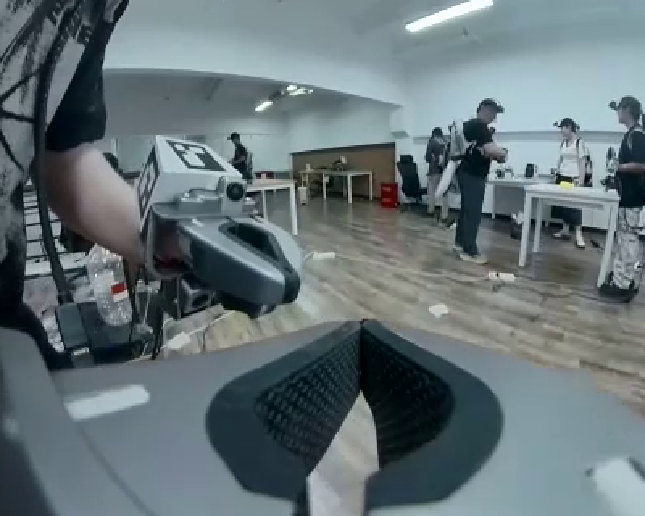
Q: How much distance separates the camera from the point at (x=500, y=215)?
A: 340.8 cm
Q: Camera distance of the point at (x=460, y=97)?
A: 314.4 cm
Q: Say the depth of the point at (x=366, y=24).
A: 276.7 cm
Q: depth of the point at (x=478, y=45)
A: 248.0 cm
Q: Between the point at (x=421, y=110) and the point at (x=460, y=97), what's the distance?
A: 83.7 cm
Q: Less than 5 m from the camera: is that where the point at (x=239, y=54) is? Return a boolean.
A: true
